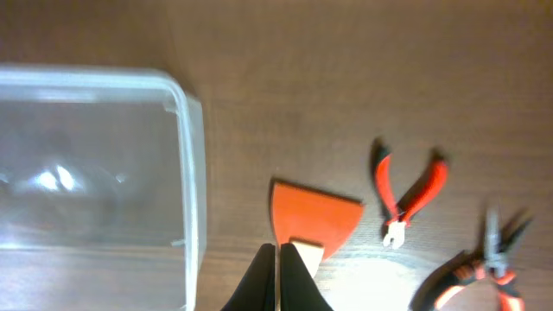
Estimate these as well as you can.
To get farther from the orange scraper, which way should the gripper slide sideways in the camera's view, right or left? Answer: Left.
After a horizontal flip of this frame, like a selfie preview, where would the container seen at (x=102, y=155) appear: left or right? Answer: Right.
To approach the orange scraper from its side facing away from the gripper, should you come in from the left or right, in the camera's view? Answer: Right.
